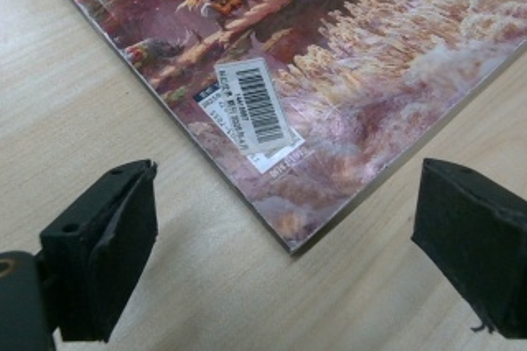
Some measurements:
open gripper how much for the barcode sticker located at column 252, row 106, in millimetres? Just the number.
18

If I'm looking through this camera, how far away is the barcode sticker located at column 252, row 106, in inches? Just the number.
5.1

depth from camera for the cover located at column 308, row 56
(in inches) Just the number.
5.6

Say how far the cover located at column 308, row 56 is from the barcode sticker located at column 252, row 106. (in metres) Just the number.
0.033

